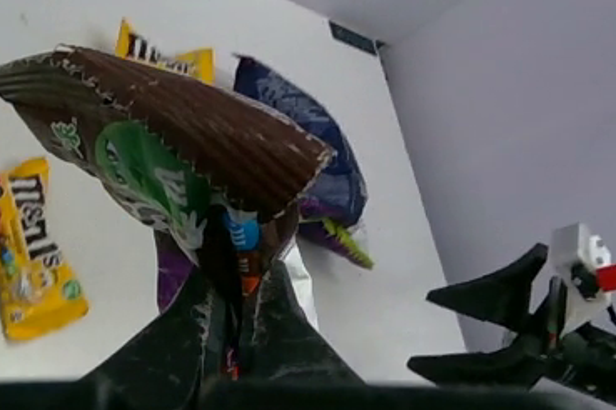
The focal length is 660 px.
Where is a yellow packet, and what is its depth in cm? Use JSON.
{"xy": [39, 289], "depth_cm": 47.9}
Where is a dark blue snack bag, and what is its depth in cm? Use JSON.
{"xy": [333, 205], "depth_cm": 65.4}
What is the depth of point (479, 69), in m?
0.974
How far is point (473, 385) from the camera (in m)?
0.528
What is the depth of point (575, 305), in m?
0.479
